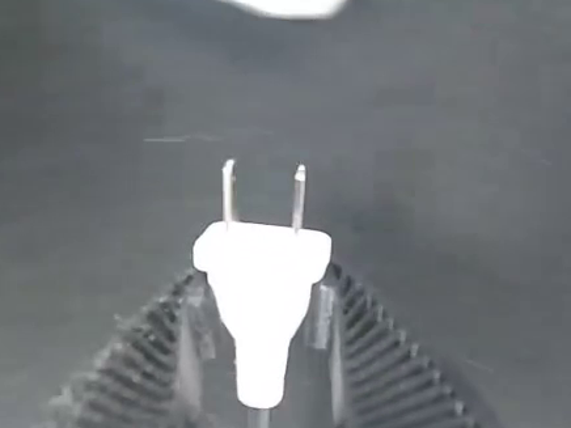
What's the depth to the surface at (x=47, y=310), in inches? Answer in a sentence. The surface at (x=47, y=310) lies at roughly 6.0 in from the camera.
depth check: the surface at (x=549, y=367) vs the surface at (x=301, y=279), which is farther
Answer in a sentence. Of the pair the surface at (x=549, y=367) and the surface at (x=301, y=279), the one farther out is the surface at (x=549, y=367).
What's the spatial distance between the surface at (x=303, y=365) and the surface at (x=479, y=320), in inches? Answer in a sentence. The 3D distance between the surface at (x=303, y=365) and the surface at (x=479, y=320) comes to 2.0 in.
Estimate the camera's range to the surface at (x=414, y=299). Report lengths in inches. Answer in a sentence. The camera sees the surface at (x=414, y=299) at a depth of 6.3 in.
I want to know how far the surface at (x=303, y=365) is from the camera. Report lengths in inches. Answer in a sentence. Relative to the camera, the surface at (x=303, y=365) sits at a depth of 6.4 in.
